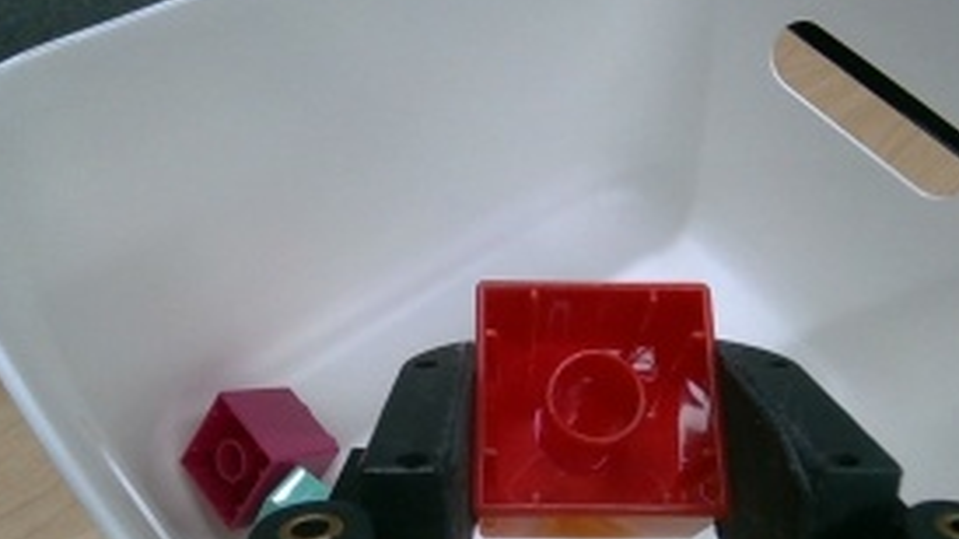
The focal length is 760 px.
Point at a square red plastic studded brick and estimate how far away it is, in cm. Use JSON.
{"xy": [596, 397], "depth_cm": 10.1}
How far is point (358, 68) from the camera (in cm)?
20.4
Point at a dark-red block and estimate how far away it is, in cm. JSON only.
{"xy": [264, 439], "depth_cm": 22.8}
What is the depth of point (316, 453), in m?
0.236
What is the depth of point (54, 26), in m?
1.215
